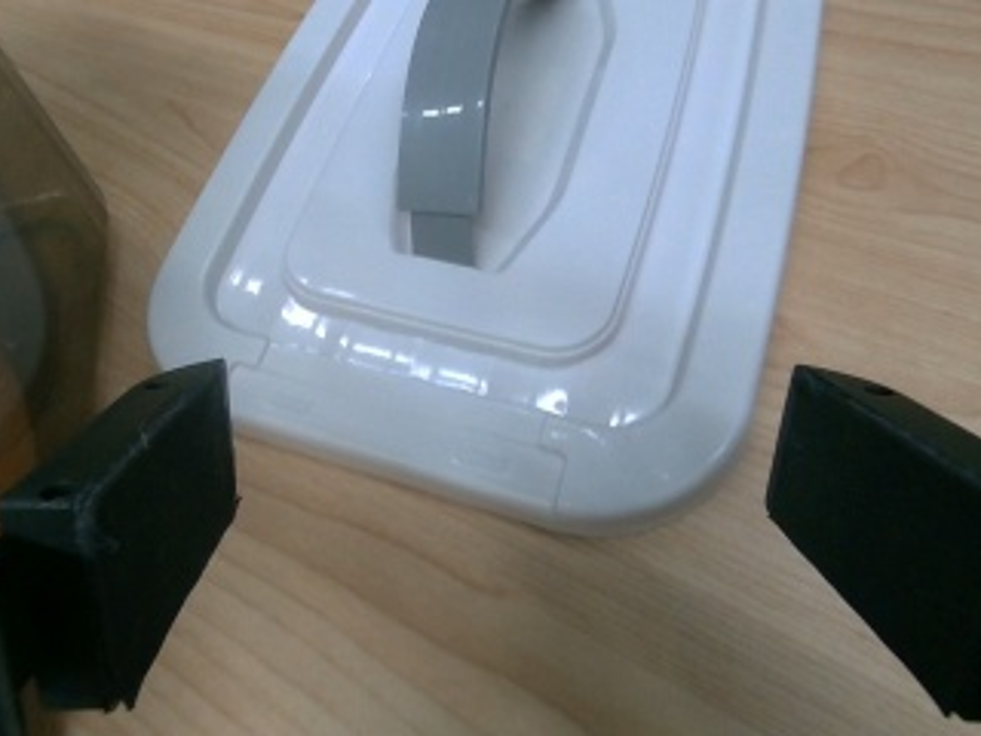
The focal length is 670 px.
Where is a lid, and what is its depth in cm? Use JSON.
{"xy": [584, 262], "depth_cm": 18.1}
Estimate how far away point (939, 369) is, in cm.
16.4
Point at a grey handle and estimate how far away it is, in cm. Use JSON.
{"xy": [455, 105], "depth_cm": 17.0}
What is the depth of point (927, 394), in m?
0.161
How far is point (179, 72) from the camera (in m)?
0.255
